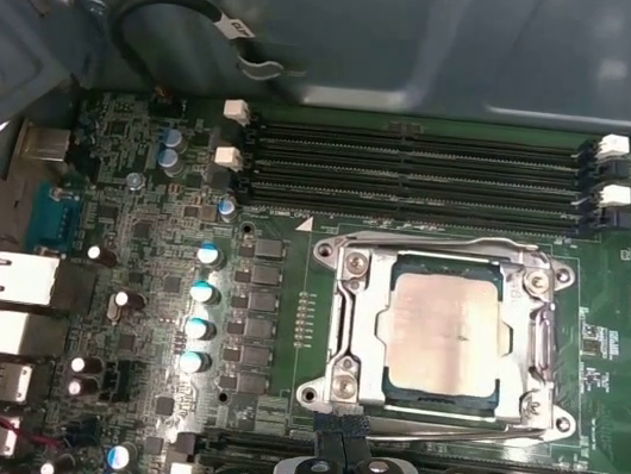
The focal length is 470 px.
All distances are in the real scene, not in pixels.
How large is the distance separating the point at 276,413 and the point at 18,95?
140 mm

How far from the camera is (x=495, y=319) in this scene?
0.18 metres

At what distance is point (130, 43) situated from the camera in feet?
0.58

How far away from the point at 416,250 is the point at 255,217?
6.7 centimetres

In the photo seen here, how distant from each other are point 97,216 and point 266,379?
0.324 ft

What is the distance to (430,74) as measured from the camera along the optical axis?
0.599ft

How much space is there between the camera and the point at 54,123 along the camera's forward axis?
19.2 centimetres

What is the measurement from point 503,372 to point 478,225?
5.8cm

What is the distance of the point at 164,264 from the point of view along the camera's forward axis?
0.19m

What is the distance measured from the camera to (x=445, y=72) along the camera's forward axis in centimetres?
17.9

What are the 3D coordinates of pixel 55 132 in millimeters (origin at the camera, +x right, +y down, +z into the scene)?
(-99, -40, 179)

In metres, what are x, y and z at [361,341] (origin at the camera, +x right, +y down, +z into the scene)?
(0.017, 0.039, 0.177)

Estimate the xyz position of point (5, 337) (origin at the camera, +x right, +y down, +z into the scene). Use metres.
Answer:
(-0.106, 0.034, 0.157)

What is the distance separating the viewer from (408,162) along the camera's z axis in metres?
0.20

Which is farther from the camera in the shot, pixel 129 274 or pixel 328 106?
pixel 328 106

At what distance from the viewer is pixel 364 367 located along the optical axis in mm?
174

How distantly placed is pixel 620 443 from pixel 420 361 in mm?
81

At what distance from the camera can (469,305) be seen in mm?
178

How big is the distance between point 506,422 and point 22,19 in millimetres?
204

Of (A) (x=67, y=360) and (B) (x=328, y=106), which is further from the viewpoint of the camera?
(B) (x=328, y=106)
